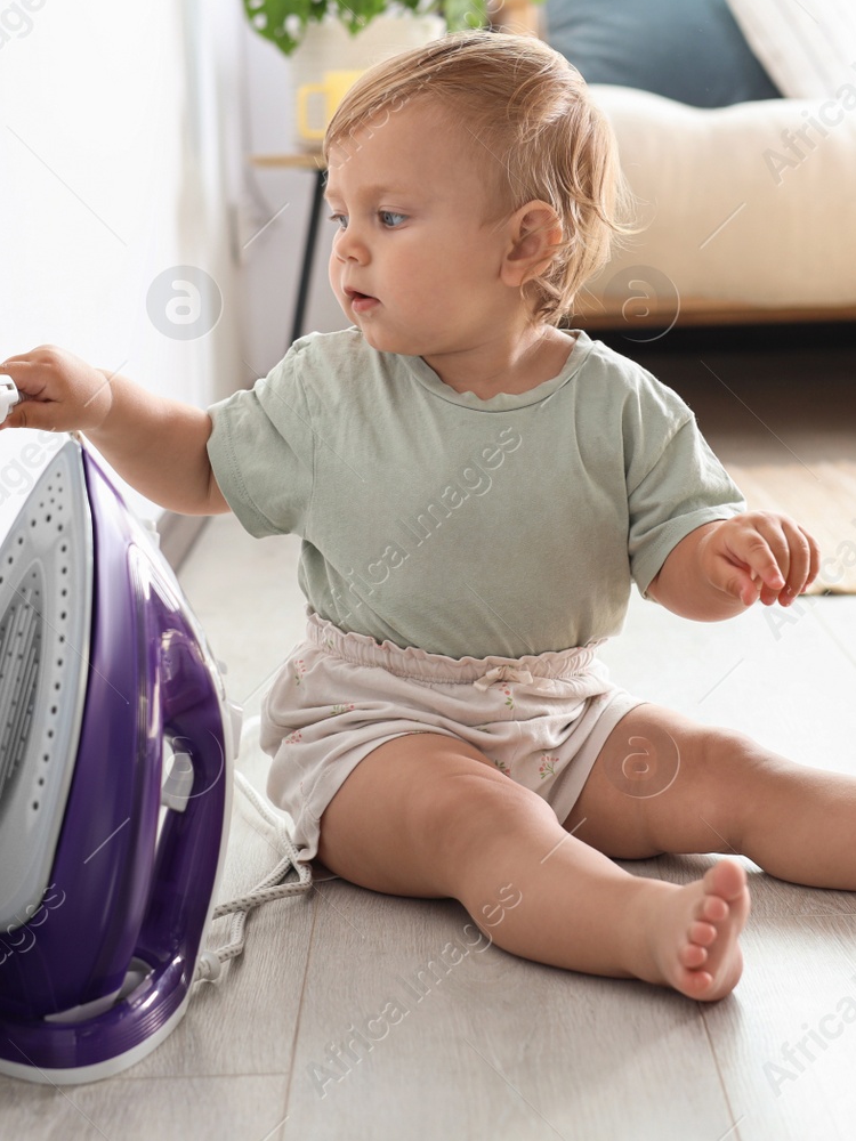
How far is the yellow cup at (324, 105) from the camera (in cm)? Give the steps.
Edge pixels: (349, 69), (306, 141)
True span ≈ 12.2 cm
Apparent span = √((349 − 306)² + (141 − 69)²) = 84 px
Focal length ≈ 1510 px
Depth = focal length × true span ÷ apparent span = 1510 × 12.2 ÷ 84 = 219.3 cm
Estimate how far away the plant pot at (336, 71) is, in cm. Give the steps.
Edge pixels: (300, 141), (439, 19)
True span ≈ 27.7 cm
Apparent span = √((439 − 300)² + (141 − 19)²) = 185 px
Depth = focal length × true span ÷ apparent span = 1510 × 27.7 ÷ 185 = 226.1 cm
